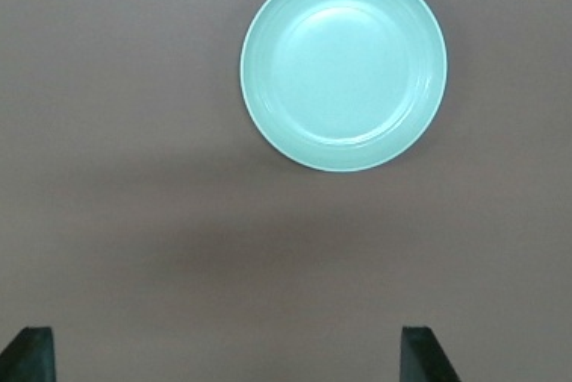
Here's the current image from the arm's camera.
Looking down the gripper's axis, the fingertips are behind the green plate at (344, 68) by 17 in.
Compared with the fingertips, the green plate at (344, 68) sits off to the side by 3 in right.
In my own camera frame, to point at the green plate at (344, 68) I have to go up.
